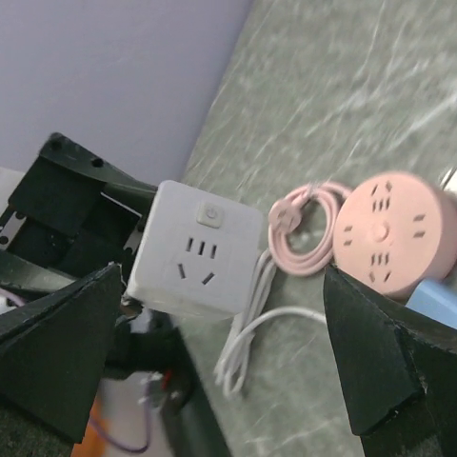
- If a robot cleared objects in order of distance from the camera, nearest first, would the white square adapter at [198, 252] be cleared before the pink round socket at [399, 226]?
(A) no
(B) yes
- B
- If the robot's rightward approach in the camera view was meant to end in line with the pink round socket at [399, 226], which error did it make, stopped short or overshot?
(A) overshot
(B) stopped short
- B
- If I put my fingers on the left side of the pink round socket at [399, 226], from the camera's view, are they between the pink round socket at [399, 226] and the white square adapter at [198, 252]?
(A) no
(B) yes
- B
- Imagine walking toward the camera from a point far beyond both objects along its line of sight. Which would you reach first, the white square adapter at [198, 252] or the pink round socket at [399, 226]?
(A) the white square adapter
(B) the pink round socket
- B
